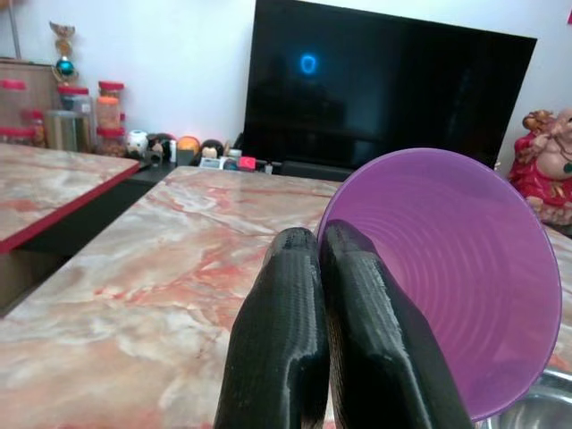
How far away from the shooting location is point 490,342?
0.374 ft

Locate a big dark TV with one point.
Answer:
(383, 89)

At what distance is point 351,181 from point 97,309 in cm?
35.1

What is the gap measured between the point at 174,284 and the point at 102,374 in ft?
0.47

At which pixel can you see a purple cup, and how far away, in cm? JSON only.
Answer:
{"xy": [457, 268], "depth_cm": 13.4}

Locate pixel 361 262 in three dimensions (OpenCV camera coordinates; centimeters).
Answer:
(1.5, 0.9, 7.2)

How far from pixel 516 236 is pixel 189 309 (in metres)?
0.34

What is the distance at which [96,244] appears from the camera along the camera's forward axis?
49.7 centimetres

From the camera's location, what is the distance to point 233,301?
0.41m

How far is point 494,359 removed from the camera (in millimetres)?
108

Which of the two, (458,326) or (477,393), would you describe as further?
(458,326)

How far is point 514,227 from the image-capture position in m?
0.11

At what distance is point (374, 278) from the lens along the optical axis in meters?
0.07

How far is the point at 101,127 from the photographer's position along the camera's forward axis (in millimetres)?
1452

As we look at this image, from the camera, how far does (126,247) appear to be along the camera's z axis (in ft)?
1.64

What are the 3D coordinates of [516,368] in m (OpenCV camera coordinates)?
(0.064, 0.043, 0.101)

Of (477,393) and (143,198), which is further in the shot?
(143,198)

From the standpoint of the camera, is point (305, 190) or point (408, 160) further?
point (305, 190)

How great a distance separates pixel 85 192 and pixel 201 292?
41.7cm
